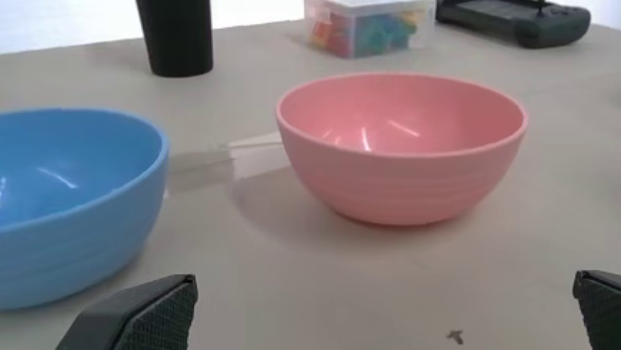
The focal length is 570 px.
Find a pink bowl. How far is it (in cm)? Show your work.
Pixel: (381, 160)
Endpoints: (286, 149), (517, 149)
Size in the image = 517 − 286 = 231 px
True size ≈ 11.4 cm
Distance from the camera = focal length × true size ÷ size in the image = 570 × 11.4 ÷ 231 = 28.1 cm
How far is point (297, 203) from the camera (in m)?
0.334
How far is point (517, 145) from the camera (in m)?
0.278
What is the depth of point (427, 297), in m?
0.255
